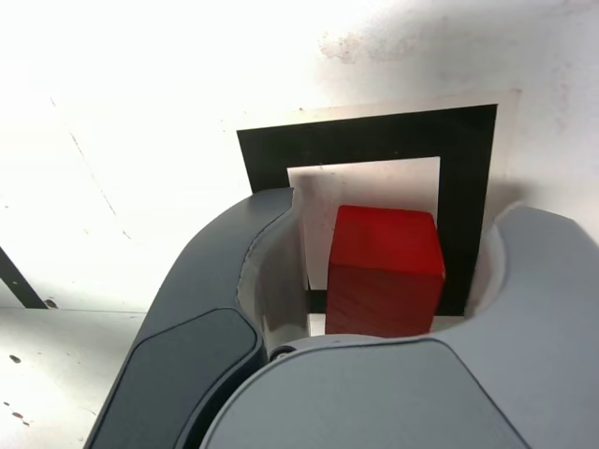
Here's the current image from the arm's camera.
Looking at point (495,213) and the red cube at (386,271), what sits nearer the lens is the red cube at (386,271).
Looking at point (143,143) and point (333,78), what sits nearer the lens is point (333,78).
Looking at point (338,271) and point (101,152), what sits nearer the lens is point (338,271).
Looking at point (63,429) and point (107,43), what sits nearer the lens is point (107,43).
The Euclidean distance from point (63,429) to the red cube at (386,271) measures 16 inches.
